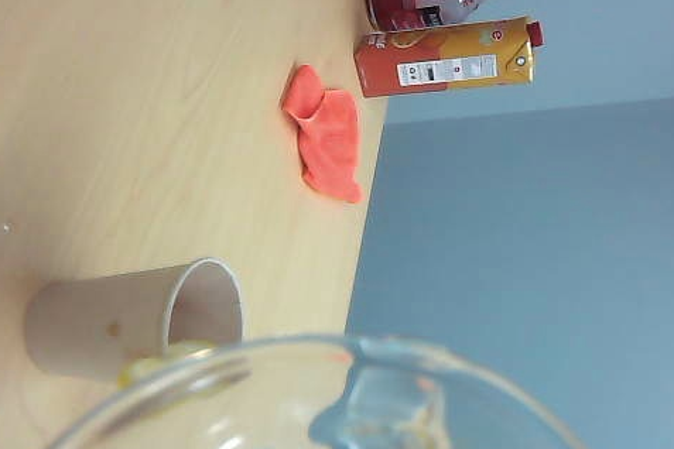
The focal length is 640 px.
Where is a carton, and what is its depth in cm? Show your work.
Position in the image: (447, 57)
Edges: (356, 69), (531, 49)
Apparent size = √((531 − 356)² + (69 − 49)²) = 176 px
Actual size ≈ 23.2 cm
Depth = focal length × actual size ÷ apparent size = 640 × 23.2 ÷ 176 = 84.4 cm
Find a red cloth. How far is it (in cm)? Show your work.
Position in the image: (324, 132)
Edges: (318, 75), (325, 195)
Apparent size = √((325 − 318)² + (195 − 75)²) = 120 px
Actual size ≈ 12.9 cm
Depth = focal length × actual size ÷ apparent size = 640 × 12.9 ÷ 120 = 68.8 cm
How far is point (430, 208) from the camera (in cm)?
228.0
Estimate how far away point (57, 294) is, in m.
0.34
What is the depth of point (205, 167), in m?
0.51
